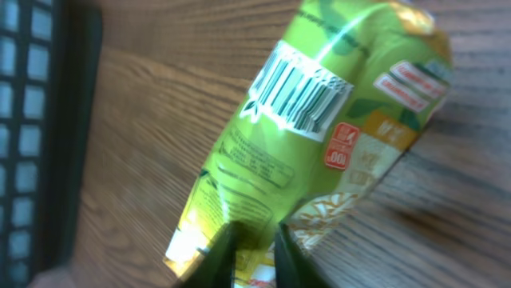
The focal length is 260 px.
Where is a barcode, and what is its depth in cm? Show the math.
Pixel: (299, 93)
Edges: (278, 126), (316, 62)
Size in pixels = √((316 - 278)² + (126 - 62)²) = 74 px
Physical size ≈ 2.1 cm
Depth = focal length · physical size / size in pixels = 260 · 2.1 / 74 = 7.4 cm
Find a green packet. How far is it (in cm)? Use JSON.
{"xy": [345, 98], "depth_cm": 7.6}
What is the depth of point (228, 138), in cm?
8.8
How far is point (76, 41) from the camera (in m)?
0.255
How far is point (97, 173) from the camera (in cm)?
27.3
